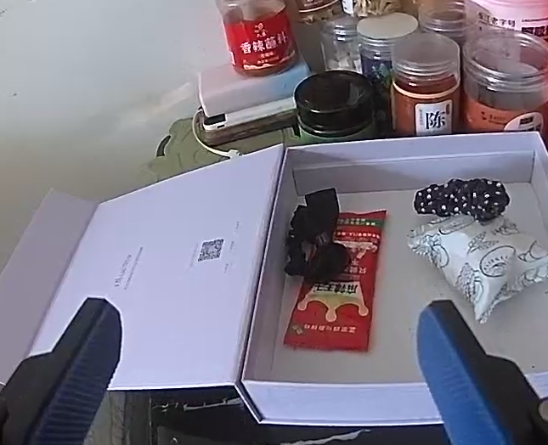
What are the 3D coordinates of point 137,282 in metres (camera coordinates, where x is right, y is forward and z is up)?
(-0.110, 0.411, -0.050)

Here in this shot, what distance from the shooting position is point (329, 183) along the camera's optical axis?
0.474m

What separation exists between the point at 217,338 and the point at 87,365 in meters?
0.238

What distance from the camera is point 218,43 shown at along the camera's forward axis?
56.5cm

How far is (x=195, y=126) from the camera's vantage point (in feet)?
1.916

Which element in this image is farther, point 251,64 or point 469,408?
point 251,64

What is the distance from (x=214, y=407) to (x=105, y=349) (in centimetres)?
27.3

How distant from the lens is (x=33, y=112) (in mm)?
586

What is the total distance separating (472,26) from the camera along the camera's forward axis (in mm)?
431

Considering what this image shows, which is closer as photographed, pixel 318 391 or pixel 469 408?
pixel 469 408

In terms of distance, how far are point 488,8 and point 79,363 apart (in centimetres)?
47.5

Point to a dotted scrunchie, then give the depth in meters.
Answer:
(461, 200), 0.373 meters

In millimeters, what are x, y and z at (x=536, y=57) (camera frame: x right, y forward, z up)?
(229, 396, 138)

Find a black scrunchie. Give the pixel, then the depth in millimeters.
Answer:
(313, 239), 418 millimeters

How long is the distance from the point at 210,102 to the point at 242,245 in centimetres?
22.0

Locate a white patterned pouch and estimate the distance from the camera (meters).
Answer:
(487, 264), 0.334 meters

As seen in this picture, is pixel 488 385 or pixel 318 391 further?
pixel 318 391

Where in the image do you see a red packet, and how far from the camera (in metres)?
(336, 290), 0.394 metres

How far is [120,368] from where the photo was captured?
1.154ft

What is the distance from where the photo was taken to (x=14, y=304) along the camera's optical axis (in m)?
0.445

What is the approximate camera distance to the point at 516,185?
441 mm
